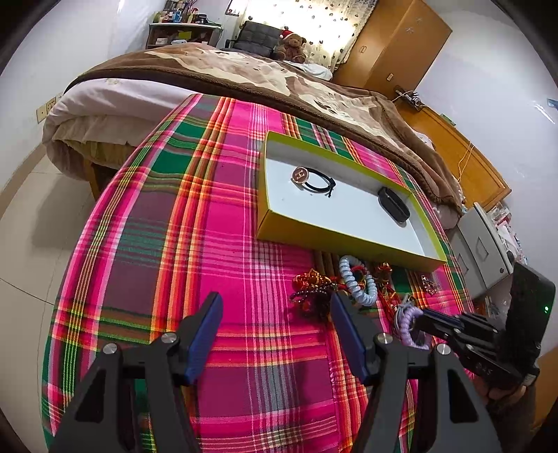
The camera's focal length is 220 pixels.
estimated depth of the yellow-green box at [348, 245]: 19.1 cm
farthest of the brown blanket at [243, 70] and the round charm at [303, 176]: the brown blanket
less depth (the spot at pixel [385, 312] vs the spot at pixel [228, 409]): the spot at pixel [228, 409]
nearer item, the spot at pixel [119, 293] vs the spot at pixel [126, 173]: the spot at pixel [119, 293]
